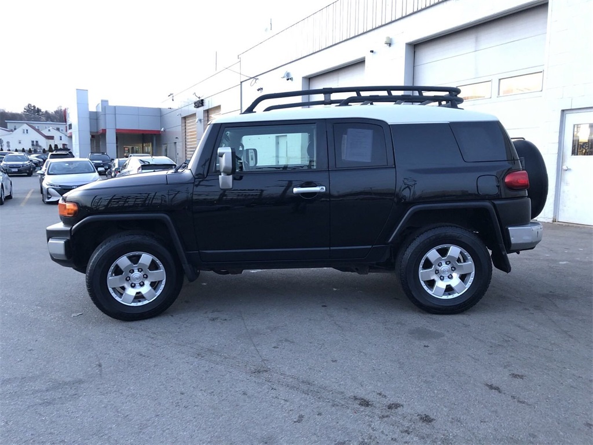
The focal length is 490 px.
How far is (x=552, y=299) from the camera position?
5.30m

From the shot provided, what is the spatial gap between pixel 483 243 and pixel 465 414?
248 cm

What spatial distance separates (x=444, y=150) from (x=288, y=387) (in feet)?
8.99

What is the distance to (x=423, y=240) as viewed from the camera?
185 inches

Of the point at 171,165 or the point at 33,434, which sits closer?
the point at 33,434

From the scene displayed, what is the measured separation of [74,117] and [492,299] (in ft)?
194

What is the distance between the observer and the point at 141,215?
4.62 m

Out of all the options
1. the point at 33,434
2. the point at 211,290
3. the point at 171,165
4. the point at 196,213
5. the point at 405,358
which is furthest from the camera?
the point at 171,165

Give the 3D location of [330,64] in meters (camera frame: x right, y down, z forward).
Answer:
(1.27, -5.81, 18.05)

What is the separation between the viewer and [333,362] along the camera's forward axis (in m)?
3.74

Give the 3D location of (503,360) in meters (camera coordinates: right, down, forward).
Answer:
(1.59, 1.06, 3.76)

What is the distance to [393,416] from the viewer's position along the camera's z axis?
117 inches

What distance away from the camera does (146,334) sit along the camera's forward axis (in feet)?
14.5

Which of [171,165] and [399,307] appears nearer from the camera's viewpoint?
[399,307]

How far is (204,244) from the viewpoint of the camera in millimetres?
4738

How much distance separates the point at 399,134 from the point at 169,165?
11050mm

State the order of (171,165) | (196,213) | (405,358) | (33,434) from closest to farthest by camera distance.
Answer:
(33,434), (405,358), (196,213), (171,165)

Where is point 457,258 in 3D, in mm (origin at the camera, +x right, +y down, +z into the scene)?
(1552, 344, 4734)

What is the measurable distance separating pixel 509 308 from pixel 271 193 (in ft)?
8.84

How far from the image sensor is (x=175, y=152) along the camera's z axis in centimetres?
4438

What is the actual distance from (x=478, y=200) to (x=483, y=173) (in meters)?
0.27

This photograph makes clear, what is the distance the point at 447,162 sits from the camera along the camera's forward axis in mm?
4738

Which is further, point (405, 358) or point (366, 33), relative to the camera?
point (366, 33)
